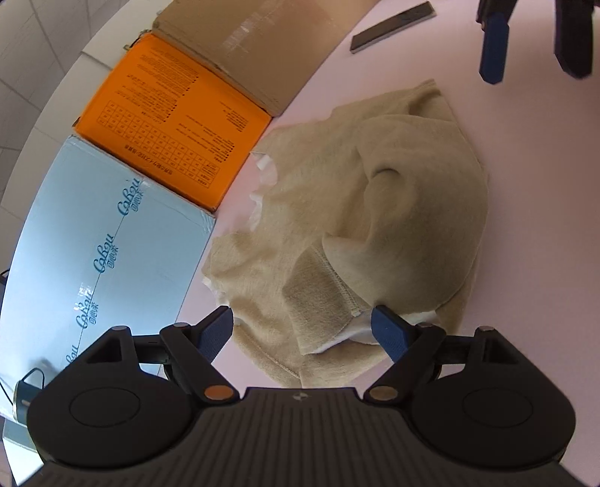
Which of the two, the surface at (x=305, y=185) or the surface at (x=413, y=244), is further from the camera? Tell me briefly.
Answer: the surface at (x=305, y=185)
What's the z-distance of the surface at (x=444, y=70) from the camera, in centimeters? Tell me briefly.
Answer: Looks like 21.4 cm.
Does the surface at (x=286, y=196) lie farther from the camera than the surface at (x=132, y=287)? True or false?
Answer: false
